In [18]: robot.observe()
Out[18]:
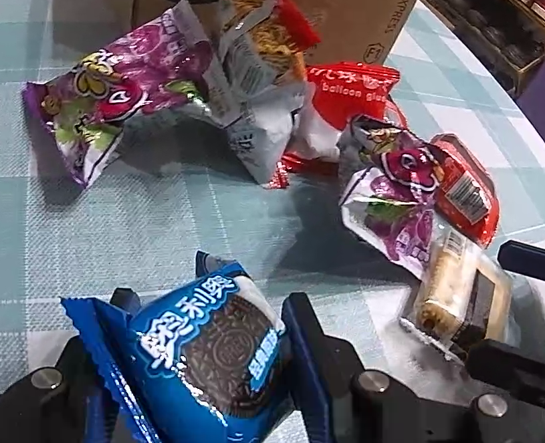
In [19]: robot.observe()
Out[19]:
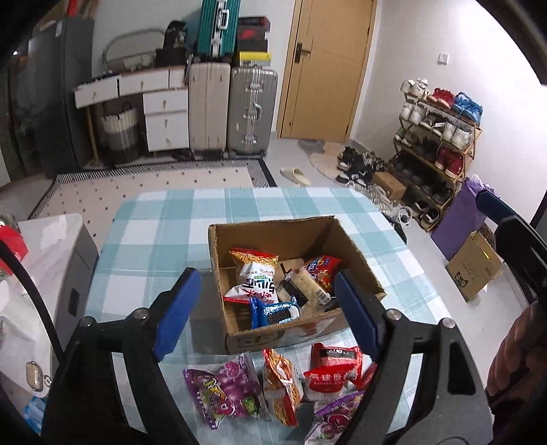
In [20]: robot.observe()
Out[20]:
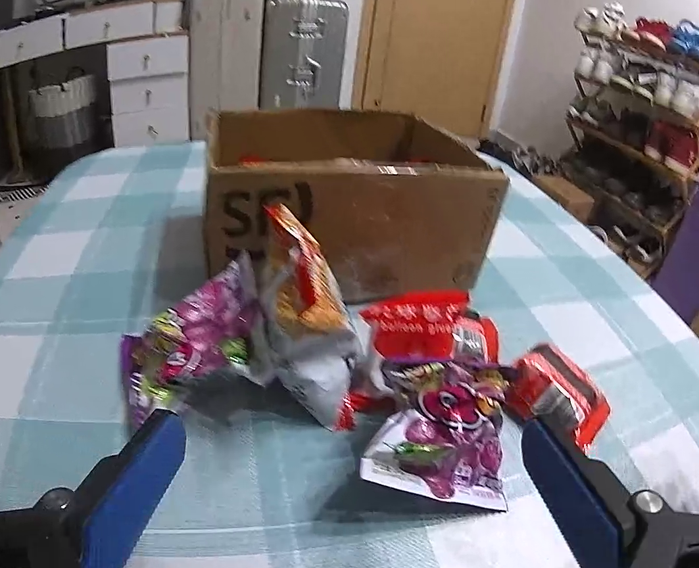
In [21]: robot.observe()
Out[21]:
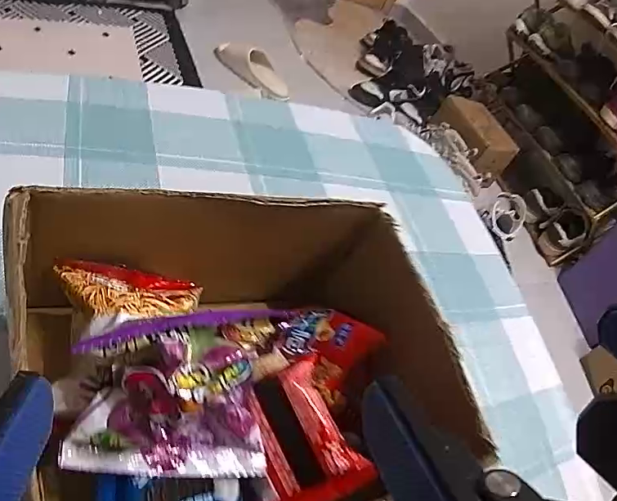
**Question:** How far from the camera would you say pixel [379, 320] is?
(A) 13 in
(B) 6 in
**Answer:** (A)

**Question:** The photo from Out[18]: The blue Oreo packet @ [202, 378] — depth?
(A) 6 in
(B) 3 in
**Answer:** (B)

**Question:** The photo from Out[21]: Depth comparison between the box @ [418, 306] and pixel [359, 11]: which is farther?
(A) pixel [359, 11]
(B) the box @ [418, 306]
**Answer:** (A)

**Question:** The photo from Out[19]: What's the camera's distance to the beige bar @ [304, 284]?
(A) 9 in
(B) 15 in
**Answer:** (B)

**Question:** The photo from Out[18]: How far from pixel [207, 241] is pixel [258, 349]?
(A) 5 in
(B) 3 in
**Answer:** (A)

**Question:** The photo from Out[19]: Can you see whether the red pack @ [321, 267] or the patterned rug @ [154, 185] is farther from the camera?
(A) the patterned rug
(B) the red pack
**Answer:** (A)

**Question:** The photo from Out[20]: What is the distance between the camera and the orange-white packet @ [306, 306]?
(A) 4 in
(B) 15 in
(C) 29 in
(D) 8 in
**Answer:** (D)

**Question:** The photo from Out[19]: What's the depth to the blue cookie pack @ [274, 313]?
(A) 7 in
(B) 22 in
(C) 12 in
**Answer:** (C)

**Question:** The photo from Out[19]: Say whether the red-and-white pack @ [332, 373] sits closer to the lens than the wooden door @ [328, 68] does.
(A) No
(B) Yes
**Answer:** (B)

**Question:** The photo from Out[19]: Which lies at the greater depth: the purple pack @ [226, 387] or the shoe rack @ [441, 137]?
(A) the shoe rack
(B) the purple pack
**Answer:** (A)

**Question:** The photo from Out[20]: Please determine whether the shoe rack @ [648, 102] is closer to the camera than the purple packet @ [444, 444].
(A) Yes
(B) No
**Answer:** (B)

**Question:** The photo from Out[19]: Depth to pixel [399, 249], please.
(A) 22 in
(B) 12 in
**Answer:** (A)

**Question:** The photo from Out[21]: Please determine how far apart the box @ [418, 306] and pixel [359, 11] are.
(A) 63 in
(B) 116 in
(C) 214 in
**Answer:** (B)

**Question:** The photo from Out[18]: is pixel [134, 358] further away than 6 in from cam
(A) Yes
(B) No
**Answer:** (B)

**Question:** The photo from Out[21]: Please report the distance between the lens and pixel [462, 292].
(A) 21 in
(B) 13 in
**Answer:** (A)

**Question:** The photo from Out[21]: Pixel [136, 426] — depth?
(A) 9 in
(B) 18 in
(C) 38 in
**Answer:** (A)

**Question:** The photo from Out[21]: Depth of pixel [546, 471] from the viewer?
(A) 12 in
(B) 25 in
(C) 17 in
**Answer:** (C)

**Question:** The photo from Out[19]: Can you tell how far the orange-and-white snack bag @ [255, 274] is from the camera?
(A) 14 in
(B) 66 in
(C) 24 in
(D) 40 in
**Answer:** (A)

